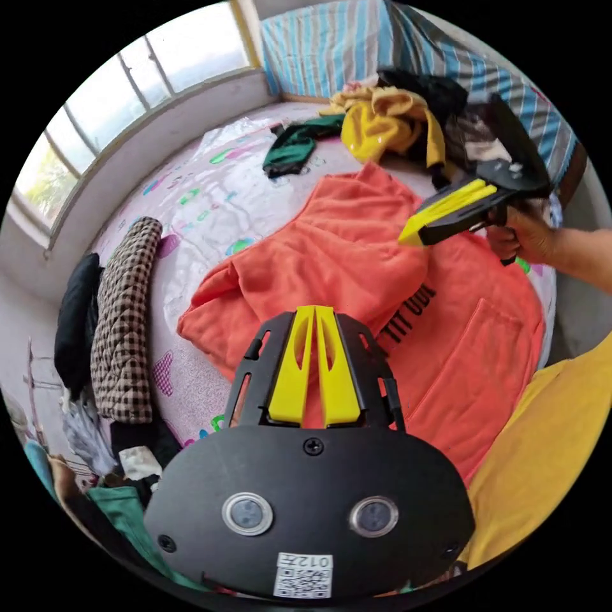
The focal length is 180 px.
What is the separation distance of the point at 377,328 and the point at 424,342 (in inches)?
3.41

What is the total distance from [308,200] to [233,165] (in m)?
0.500

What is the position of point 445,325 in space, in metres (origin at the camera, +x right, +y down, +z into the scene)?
(0.225, 0.023, 0.240)

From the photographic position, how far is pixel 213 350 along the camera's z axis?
0.809 ft

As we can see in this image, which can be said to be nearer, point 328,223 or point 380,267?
point 380,267

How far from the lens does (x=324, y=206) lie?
0.300 meters

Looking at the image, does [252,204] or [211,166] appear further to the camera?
[211,166]

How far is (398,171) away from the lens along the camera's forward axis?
38.4cm

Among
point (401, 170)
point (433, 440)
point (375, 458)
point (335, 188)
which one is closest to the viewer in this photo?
point (375, 458)

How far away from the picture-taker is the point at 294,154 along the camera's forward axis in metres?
0.457

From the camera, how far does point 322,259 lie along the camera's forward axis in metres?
0.263

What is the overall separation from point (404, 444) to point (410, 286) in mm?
217

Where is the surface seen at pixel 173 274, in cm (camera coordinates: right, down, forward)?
(-34.7, -9.5, 38.1)

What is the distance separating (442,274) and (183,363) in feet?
1.684

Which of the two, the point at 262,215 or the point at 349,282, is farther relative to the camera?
the point at 262,215

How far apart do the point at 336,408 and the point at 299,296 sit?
7.73 inches

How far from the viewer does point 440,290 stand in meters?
0.260

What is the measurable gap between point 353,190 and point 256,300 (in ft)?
0.906

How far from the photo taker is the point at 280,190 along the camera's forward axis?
0.413 meters

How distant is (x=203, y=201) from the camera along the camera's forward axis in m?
0.478

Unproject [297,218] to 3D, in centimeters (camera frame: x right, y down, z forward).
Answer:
(-1.9, -17.2, 30.9)

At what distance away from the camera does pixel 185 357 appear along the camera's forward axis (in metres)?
0.292

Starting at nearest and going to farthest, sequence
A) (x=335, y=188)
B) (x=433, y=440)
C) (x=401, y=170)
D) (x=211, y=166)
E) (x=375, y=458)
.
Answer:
(x=375, y=458) < (x=433, y=440) < (x=335, y=188) < (x=401, y=170) < (x=211, y=166)
